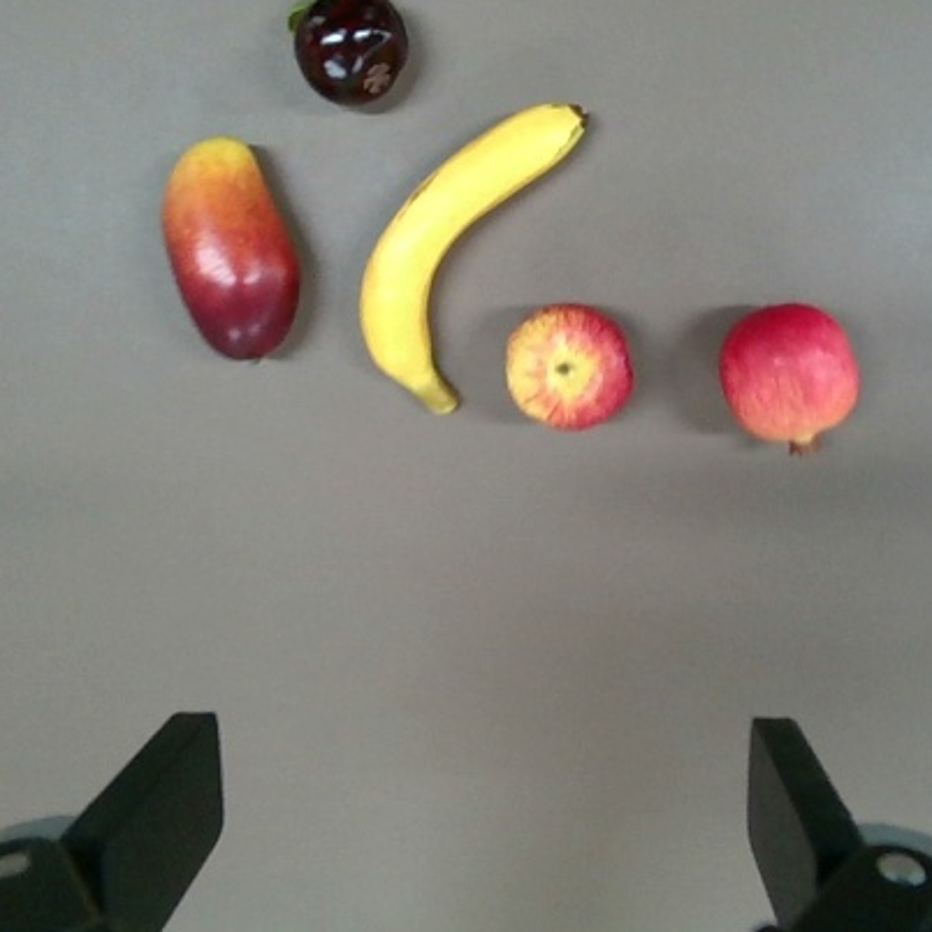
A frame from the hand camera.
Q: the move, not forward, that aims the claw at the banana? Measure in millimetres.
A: 7 mm right and 190 mm up.
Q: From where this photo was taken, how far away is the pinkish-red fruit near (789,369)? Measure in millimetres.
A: Roughly 480 mm.
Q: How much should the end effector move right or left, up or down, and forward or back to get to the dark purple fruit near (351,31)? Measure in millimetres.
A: 89 mm left, 239 mm up and 322 mm forward.
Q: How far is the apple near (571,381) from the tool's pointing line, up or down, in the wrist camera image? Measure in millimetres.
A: 57 mm up.
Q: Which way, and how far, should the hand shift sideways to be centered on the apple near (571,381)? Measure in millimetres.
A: 26 mm right.
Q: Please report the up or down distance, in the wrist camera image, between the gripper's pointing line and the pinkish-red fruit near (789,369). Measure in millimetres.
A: 64 mm up.
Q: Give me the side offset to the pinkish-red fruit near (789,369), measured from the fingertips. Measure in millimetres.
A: 143 mm right.
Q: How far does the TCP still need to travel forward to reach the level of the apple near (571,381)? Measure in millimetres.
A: Roughly 328 mm.
